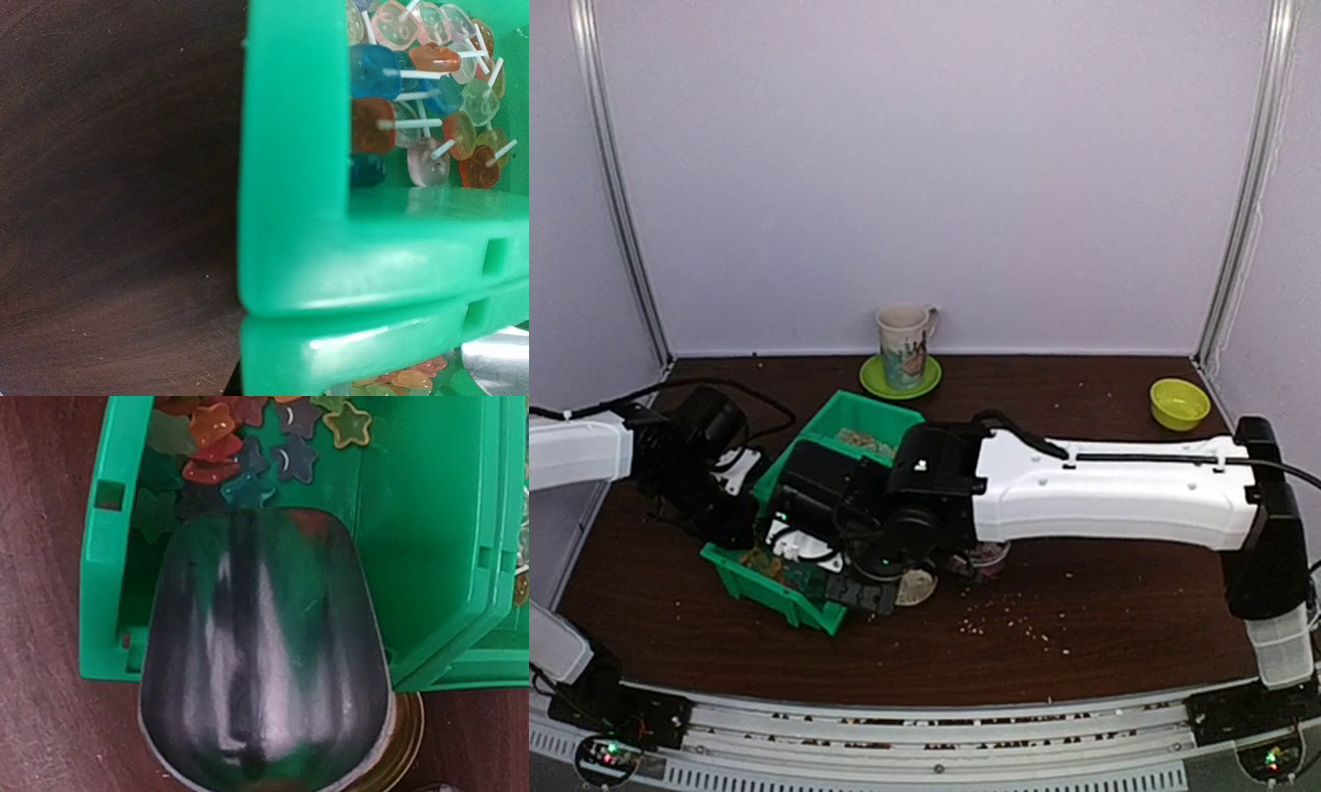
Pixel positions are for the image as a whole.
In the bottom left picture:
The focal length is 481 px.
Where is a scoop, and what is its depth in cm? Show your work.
Position in the image: (264, 649)
Edges: (144, 735), (389, 684)
Apparent span = √((389 - 144)² + (735 - 684)²) = 250 px
True span ≈ 5.7 cm
Distance from the camera = focal length · true span / apparent span = 481 · 5.7 / 250 = 11.0 cm
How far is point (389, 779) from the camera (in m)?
0.244
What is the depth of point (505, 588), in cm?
14.4
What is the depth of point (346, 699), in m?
0.103
